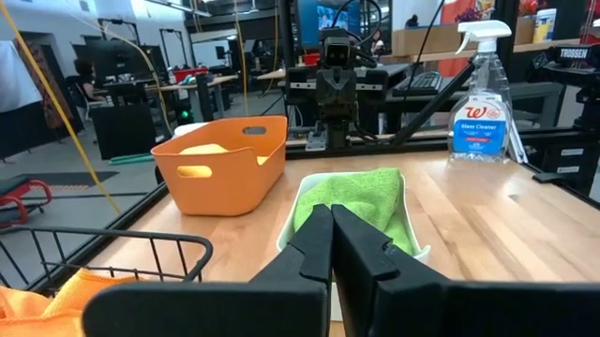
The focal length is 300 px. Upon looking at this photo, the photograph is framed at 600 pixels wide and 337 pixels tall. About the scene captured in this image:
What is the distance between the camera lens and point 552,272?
33.2cm

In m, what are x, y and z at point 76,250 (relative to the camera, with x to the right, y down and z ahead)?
(-0.333, 0.116, 0.443)

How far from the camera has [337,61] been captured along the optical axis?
22.76 inches

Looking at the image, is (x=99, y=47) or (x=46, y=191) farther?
(x=99, y=47)

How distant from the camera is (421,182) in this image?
0.587 m

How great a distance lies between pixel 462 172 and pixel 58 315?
64.6 cm

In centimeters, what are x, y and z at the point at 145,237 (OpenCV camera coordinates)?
(-12.9, 5.4, 24.8)

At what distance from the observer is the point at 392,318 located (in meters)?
0.051

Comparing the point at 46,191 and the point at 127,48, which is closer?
the point at 46,191

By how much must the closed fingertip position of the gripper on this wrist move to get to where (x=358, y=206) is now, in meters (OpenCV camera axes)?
(0.057, 0.022, 0.253)

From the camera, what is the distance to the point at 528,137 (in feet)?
2.428

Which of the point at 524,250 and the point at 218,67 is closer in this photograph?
the point at 524,250

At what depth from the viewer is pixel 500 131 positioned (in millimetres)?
626

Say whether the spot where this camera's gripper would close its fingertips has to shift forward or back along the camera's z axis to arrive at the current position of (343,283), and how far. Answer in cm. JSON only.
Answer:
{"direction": "back", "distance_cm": 2.5}

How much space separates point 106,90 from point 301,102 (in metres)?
4.892

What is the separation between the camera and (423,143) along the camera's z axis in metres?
0.767

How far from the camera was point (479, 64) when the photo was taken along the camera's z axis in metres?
0.628

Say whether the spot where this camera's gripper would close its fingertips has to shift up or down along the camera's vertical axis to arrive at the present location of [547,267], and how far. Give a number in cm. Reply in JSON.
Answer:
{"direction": "down", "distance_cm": 8.9}

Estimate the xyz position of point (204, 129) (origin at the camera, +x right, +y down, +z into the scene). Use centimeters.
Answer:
(-22.0, -9.6, 68.7)

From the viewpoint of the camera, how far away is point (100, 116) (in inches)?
175.07

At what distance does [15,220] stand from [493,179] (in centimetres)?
373.7

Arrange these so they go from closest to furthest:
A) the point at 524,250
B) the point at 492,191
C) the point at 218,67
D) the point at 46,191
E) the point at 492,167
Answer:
the point at 524,250 → the point at 492,191 → the point at 492,167 → the point at 46,191 → the point at 218,67

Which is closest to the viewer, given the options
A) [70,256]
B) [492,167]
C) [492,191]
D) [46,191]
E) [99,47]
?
[70,256]

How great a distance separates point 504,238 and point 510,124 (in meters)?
0.350

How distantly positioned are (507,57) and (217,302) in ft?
2.663

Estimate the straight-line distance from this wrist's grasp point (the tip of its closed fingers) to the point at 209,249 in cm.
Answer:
13.9

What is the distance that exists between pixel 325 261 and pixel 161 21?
19.966ft
